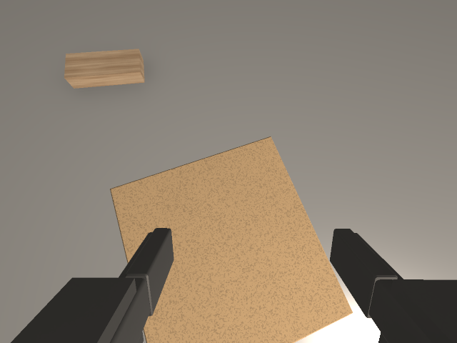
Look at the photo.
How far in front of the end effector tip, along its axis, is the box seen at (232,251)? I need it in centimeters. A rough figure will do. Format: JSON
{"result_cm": 2}
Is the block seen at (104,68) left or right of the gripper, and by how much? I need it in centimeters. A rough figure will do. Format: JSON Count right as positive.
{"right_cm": -16}
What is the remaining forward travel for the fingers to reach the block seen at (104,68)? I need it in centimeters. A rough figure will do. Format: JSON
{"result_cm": 18}
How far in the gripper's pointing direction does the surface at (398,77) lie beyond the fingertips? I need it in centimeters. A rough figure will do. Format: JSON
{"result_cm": 24}
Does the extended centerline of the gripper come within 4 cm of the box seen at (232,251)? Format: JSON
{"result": true}
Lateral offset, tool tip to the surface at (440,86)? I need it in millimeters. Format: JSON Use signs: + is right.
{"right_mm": 284}
